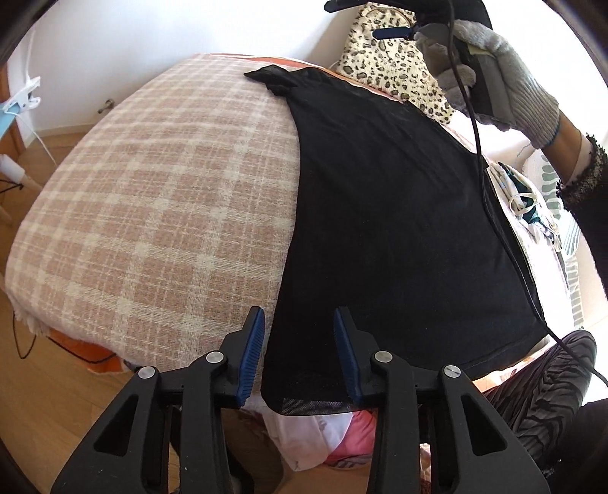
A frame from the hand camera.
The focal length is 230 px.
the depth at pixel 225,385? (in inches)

Its depth is about 2.6 in.

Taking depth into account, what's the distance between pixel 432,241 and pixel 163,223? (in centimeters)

They're about 22.9 cm apart.

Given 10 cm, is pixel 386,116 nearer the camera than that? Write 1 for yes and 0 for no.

0

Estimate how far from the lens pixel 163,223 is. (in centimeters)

Somewhere near 14.7 cm.

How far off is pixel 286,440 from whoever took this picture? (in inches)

Roughly 12.1 in from the viewpoint.

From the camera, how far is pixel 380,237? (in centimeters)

18.0 cm.

